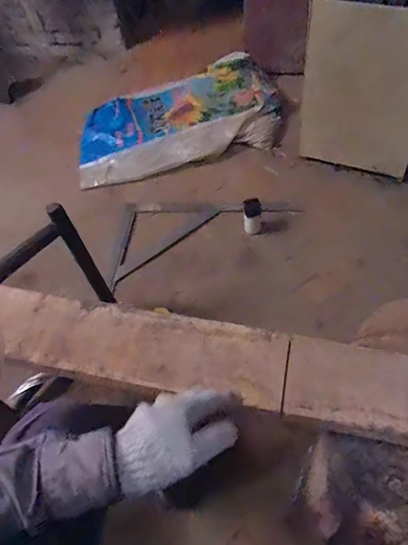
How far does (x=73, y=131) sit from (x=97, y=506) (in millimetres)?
1218

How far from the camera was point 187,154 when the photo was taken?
59.28 inches

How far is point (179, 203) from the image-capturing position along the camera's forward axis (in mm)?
1338

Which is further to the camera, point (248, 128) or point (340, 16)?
point (248, 128)

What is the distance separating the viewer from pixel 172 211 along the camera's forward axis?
1.340m

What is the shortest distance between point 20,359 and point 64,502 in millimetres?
309

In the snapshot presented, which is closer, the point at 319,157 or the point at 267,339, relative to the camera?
the point at 267,339

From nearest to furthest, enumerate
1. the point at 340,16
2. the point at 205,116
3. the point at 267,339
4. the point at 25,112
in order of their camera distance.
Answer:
1. the point at 267,339
2. the point at 340,16
3. the point at 25,112
4. the point at 205,116

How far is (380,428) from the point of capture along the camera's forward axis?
1.724 feet

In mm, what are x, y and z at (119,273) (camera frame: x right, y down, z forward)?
(-257, 4, 1238)

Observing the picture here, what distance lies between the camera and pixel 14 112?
1112 millimetres

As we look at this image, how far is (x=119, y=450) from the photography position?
1.266 feet

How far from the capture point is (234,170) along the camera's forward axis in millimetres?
1420

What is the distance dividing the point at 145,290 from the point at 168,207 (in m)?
0.284

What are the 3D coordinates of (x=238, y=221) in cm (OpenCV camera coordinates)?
(11.0, -16.5, 130.0)

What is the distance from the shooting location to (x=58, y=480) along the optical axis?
0.359 meters

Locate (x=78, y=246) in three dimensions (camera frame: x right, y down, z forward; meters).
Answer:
(-0.328, -0.068, 1.061)

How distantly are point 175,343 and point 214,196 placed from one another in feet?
2.772

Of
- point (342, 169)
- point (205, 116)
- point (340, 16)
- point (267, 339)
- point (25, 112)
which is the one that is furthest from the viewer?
point (205, 116)

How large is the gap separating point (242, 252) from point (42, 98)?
2.373 ft

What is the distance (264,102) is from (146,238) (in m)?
0.643

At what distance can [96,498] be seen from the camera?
0.363 m

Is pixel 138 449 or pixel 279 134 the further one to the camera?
pixel 279 134
